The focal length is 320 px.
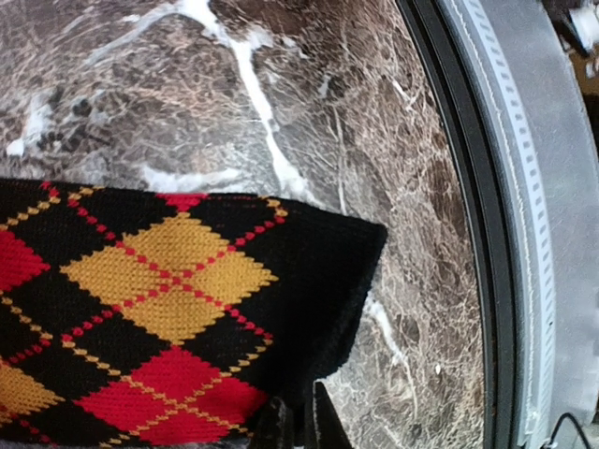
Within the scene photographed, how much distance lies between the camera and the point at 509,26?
222 mm

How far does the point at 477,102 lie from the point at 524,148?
0.065m

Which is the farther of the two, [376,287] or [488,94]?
[488,94]

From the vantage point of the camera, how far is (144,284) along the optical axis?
0.075 meters

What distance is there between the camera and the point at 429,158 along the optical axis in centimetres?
13.7

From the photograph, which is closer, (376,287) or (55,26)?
(55,26)

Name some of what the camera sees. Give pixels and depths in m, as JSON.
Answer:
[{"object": "sock", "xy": [168, 299], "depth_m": 0.077}]

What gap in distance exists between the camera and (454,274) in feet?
0.460

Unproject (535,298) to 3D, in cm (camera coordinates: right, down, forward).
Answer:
(17.8, 5.3, 18.3)

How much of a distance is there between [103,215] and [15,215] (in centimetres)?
2.6

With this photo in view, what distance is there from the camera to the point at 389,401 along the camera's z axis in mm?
117

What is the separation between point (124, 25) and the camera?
0.080m

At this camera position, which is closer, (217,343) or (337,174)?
(217,343)

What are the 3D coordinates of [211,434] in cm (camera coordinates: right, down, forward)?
(-2.4, 6.2, 8.0)

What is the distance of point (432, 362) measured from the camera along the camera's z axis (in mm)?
131

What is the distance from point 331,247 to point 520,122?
0.679 feet

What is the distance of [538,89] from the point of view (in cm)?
23.2

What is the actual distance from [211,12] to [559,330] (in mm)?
348
